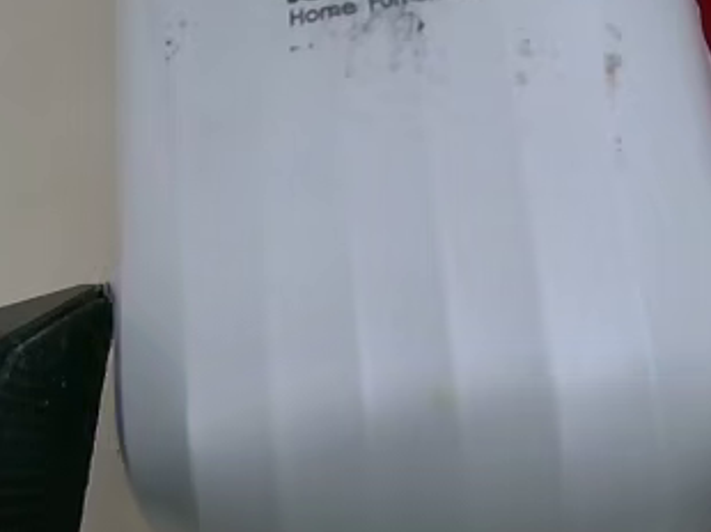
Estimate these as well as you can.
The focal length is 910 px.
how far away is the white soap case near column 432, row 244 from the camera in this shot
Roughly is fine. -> approx. 0.08m
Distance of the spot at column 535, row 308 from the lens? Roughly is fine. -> approx. 0.07m
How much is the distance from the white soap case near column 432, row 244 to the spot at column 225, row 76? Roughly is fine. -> approx. 0.03m
